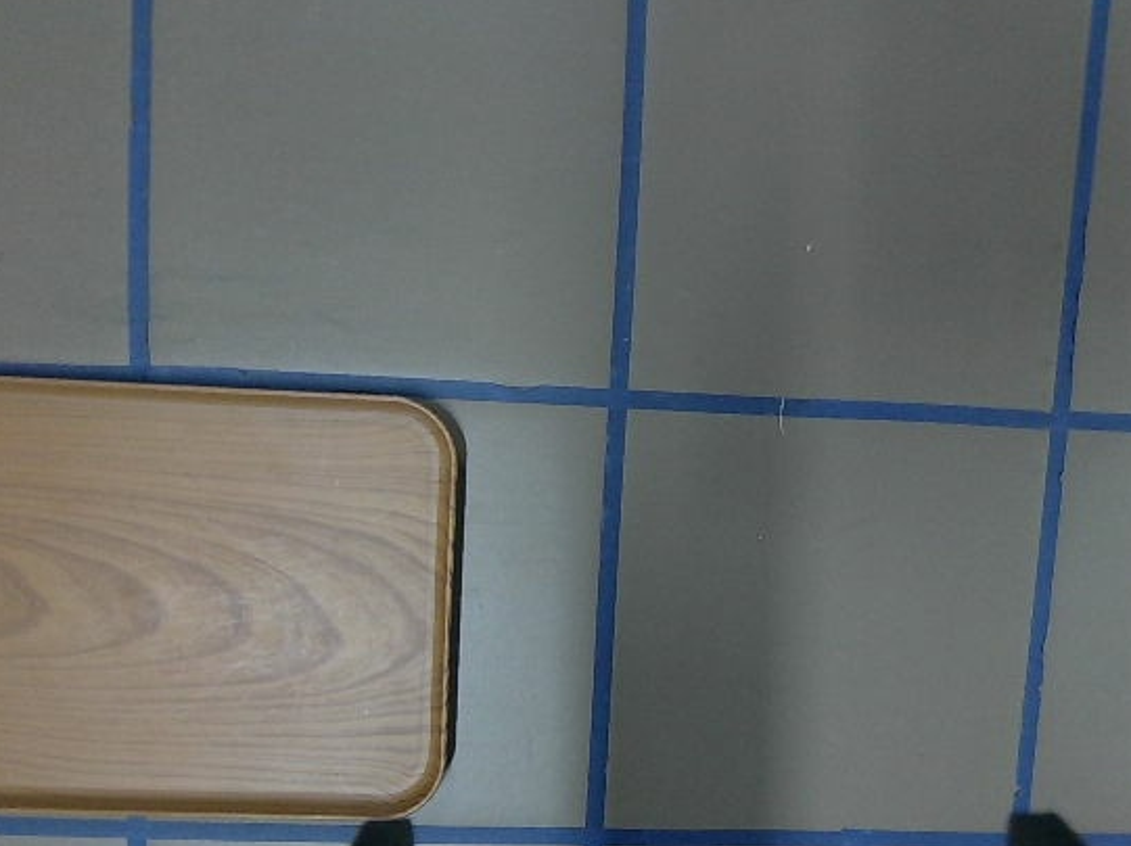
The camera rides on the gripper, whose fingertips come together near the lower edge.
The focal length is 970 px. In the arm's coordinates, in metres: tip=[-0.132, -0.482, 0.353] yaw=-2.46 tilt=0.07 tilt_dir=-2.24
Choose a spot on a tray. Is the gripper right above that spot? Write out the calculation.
Tray: pixel (201, 573)
Going straight down, the gripper lands at: (604, 540)
Gap right in the picture ≈ -0.208 m
Gap up in the picture ≈ -0.012 m
Picture right, in the arm's axes = (cos(yaw), sin(yaw)) = (cos(-2.46), sin(-2.46)) = (-0.777, -0.630)
Picture up, in the arm's axes = (-sin(yaw), cos(yaw)) = (0.630, -0.777)
Move = gap right × picture right + gap up × picture up = -0.208 × (-0.777, -0.630) + (-0.012) × (0.630, -0.777) = (0.154, 0.140) m
Goal = tip + move = (-0.132, -0.482) + (0.154, 0.140) = (0.022, -0.342) m
Distance to move = √(0.154² + 0.140²) = 0.208 m
Lined up (within 0.02 m)? 0.208 ≥ 0.02, so no
